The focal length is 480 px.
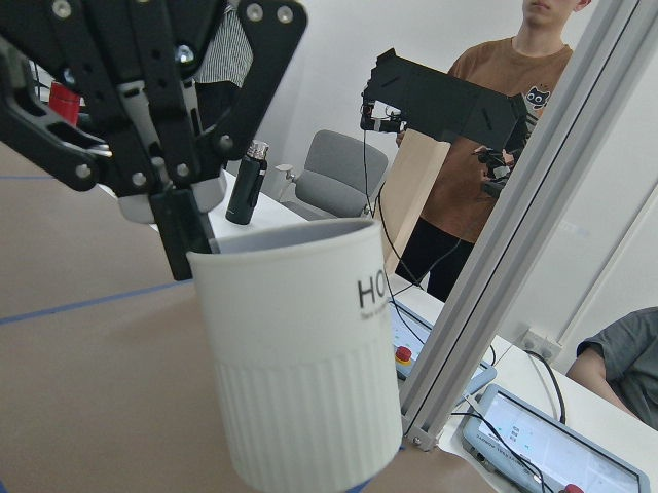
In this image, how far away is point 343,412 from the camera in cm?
20.3

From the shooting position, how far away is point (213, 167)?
0.198 m

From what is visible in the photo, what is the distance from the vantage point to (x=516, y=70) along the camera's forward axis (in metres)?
1.533

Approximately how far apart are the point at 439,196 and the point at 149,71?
4.809ft

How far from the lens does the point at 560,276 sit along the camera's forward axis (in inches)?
88.72

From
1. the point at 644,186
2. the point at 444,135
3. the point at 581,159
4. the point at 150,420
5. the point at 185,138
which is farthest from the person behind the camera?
the point at 644,186

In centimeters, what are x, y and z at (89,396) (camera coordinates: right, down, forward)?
(-24.5, 15.5, 48.4)

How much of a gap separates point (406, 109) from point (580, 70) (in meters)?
0.794

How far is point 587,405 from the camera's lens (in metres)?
1.049

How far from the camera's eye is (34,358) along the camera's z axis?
50.4cm

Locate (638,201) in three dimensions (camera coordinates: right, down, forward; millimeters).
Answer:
(1337, -187, 2054)

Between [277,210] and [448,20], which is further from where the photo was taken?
[448,20]

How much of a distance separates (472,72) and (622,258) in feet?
3.787

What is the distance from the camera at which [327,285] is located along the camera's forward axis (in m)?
0.191

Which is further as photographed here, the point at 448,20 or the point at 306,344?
the point at 448,20

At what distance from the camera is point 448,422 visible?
819mm

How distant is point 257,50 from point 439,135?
105.4 cm

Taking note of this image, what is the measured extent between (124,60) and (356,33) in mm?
2716

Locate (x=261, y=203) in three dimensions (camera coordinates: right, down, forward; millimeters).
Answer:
(-219, -131, 1518)

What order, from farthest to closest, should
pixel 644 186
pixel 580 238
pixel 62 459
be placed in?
pixel 580 238 → pixel 644 186 → pixel 62 459

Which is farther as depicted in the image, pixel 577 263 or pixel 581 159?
pixel 577 263

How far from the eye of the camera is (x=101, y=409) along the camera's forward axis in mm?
476

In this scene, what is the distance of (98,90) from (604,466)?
3.116ft
